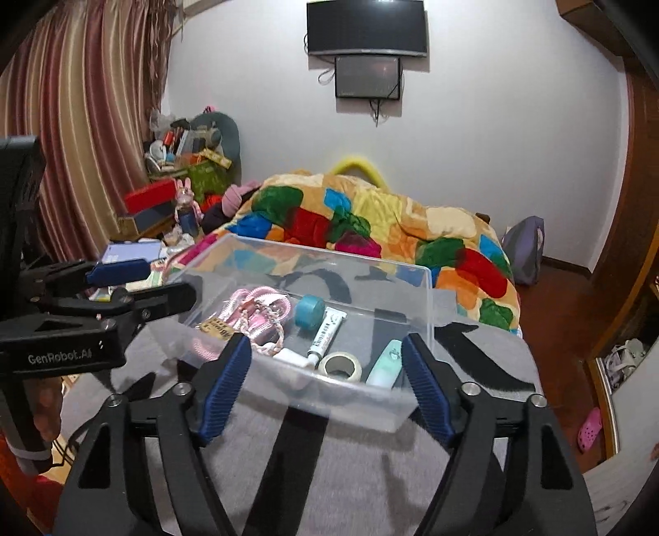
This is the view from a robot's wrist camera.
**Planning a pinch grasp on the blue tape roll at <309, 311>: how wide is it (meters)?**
about 0.032 meters

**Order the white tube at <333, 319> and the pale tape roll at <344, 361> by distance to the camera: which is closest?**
the pale tape roll

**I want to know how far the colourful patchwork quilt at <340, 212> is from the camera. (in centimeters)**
about 78.0 centimeters

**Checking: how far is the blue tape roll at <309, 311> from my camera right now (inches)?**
about 10.4 inches

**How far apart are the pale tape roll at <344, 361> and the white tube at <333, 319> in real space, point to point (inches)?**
about 2.3 inches

